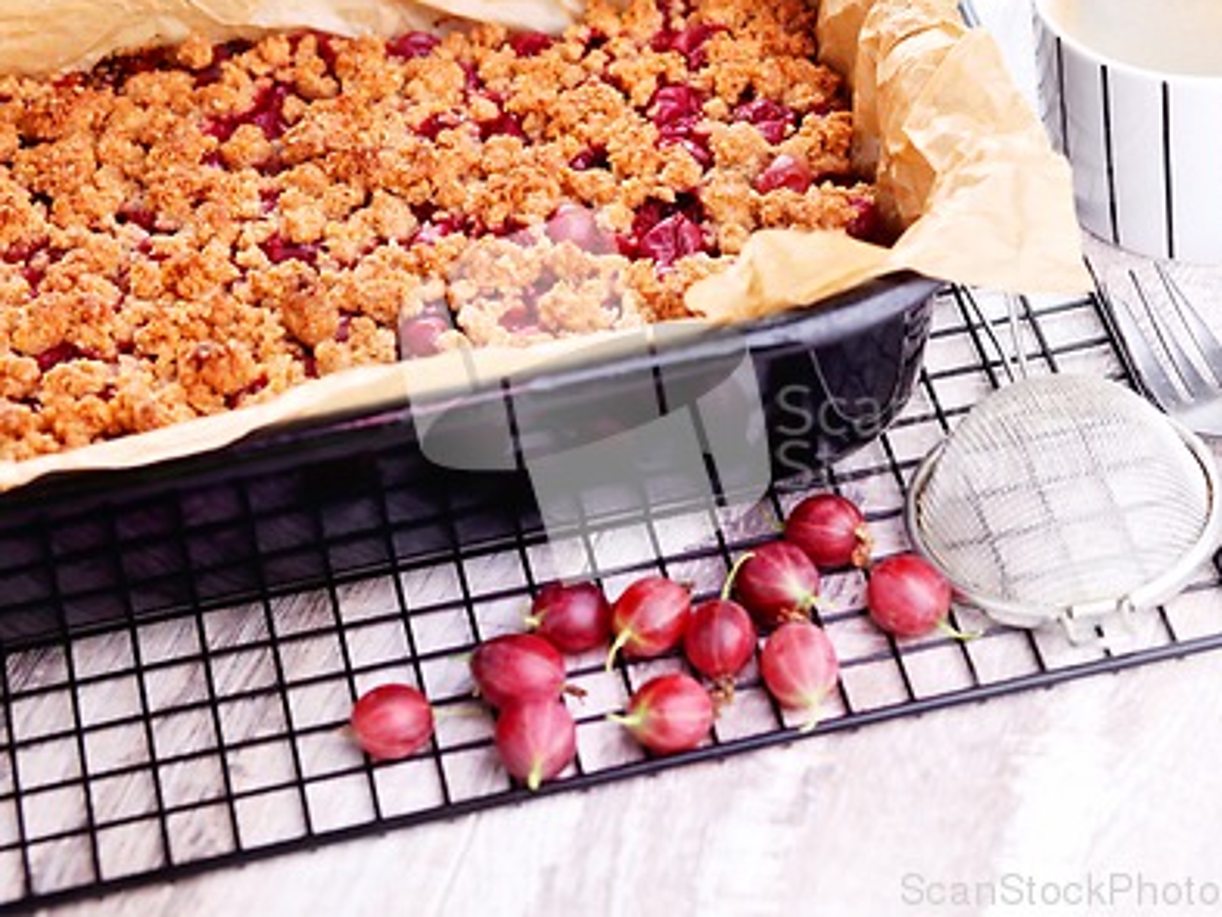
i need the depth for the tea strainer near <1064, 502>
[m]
0.808

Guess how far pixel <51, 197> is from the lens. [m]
0.894

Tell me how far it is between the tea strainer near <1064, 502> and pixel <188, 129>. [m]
0.254

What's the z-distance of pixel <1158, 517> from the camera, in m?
0.804

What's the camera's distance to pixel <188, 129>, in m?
0.902

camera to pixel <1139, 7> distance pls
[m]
0.878

